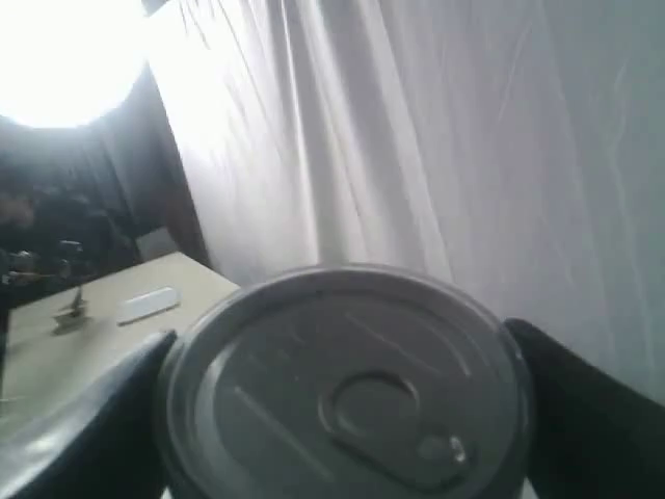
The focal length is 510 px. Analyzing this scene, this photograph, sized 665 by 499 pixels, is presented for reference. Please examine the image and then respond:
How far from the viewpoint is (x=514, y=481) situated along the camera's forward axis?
0.198 feet

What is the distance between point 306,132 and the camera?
96.3 cm

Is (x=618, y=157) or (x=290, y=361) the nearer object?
(x=290, y=361)

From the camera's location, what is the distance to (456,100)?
647 mm

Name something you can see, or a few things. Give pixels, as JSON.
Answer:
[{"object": "dark round metal tin", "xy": [343, 359]}]

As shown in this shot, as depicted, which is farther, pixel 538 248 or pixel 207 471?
pixel 538 248

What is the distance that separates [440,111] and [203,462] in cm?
65.2

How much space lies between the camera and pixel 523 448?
6.9 centimetres

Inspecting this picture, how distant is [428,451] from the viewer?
0.068 m

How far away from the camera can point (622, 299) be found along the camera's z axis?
0.556m

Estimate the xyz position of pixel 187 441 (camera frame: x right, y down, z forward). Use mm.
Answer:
(-21, 32, 75)

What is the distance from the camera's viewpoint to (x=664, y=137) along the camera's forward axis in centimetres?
46.8

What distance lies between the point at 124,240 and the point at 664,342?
6.178ft

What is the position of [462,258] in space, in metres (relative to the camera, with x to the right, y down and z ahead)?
(0.186, 0.050, 0.727)

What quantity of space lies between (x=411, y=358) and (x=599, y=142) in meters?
0.509

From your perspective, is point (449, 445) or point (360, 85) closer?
point (449, 445)

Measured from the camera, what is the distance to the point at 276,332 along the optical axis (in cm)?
9.6

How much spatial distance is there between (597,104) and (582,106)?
0.016 metres
